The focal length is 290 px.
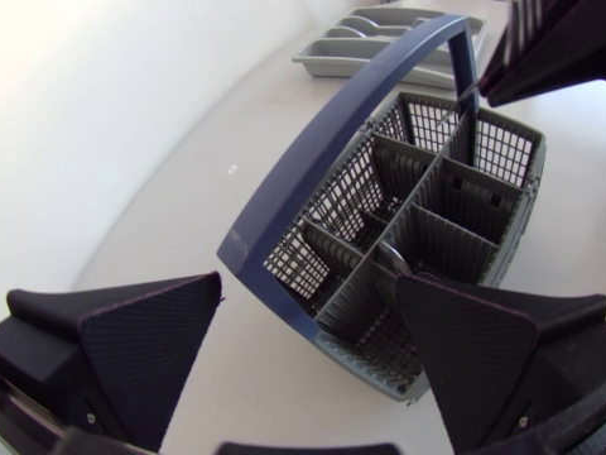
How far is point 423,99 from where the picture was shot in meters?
0.236

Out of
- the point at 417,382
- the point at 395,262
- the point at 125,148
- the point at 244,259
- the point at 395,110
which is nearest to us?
the point at 244,259

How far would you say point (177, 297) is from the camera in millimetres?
75

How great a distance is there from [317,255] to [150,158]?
576 millimetres

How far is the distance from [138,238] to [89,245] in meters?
0.204

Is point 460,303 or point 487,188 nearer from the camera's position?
point 460,303

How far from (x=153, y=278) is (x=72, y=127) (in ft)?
1.283

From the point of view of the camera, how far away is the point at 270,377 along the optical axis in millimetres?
276

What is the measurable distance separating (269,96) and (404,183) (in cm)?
44.5

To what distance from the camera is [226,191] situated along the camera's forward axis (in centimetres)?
46.7

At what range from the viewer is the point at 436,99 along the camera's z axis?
22.7 cm

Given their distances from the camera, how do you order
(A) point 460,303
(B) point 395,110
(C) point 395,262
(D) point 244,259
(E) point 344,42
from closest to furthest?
1. (A) point 460,303
2. (D) point 244,259
3. (C) point 395,262
4. (B) point 395,110
5. (E) point 344,42

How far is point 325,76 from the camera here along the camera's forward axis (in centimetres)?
53.9

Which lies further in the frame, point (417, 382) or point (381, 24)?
point (381, 24)

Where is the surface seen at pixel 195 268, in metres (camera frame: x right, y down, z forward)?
(-0.161, 0.063, 0.404)

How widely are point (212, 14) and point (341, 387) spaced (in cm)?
82.1

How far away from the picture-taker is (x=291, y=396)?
0.257 meters

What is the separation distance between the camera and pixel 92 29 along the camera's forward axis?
0.378 meters

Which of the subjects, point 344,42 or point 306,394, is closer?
point 306,394

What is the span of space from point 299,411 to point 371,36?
73.3cm

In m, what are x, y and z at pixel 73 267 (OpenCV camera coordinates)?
(-0.576, 0.113, 0.546)

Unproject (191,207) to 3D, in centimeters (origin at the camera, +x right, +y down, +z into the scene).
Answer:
(-20.1, -3.3, 48.7)

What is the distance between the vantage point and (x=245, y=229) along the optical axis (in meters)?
0.099
